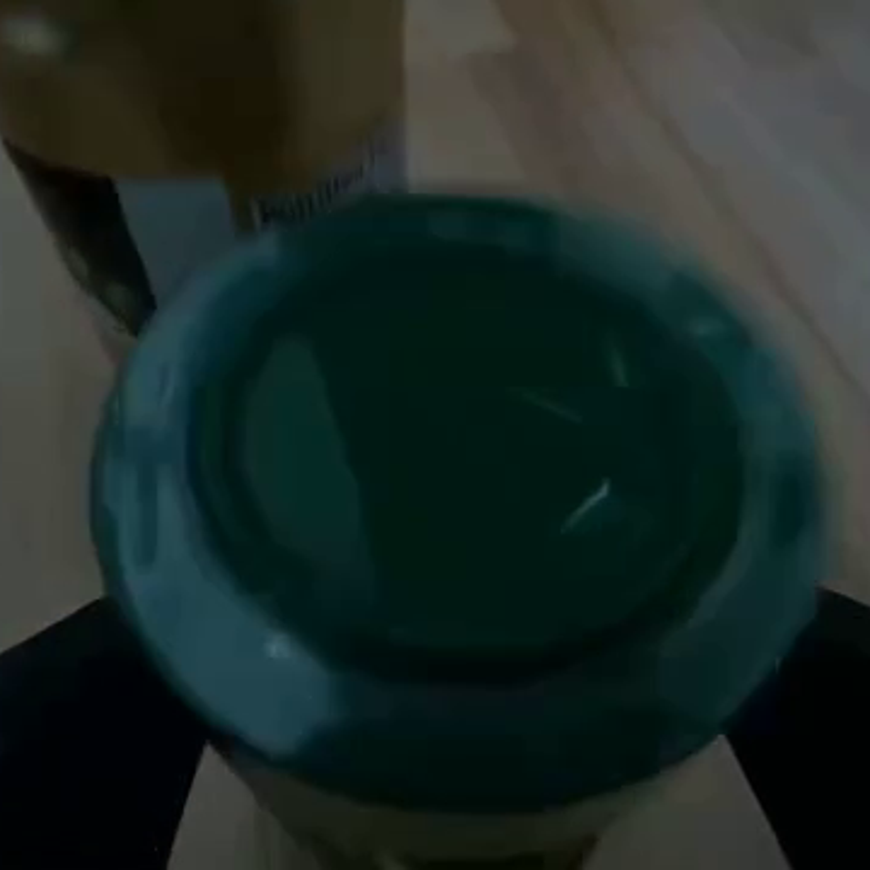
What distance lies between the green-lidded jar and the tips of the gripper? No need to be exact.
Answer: 5 cm.
